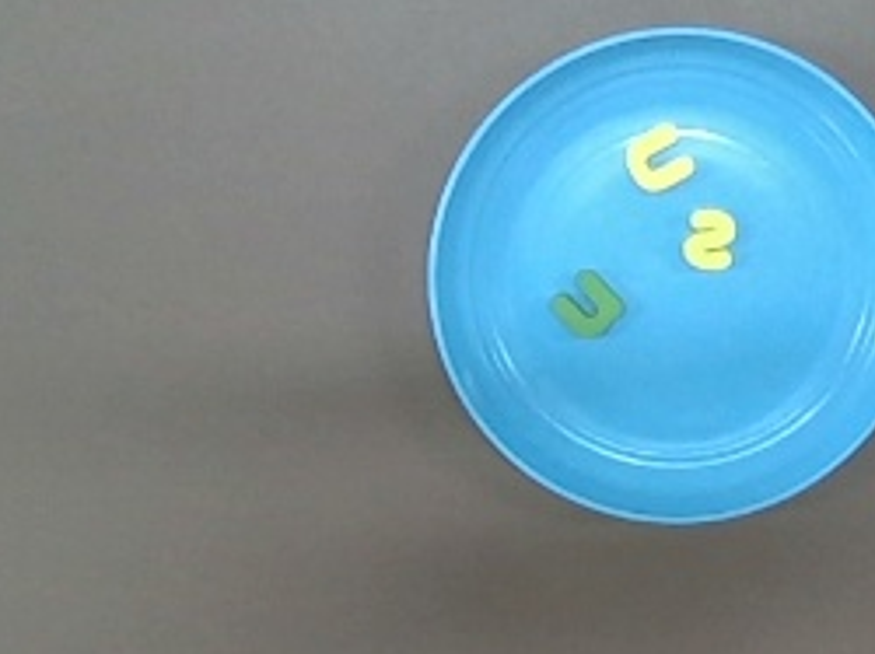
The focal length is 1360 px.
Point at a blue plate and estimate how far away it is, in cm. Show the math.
Position in the image: (677, 232)
Edge pixels: (506, 448), (855, 99)
Size in the image = √((855 - 506)² + (448 - 99)²) = 494 px
Physical size ≈ 19.5 cm
Distance = focal length × physical size / size in the image = 1360 × 19.5 / 494 = 53.7 cm
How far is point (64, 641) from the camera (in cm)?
59.2
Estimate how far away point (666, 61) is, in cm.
52.5
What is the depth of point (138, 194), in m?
0.552
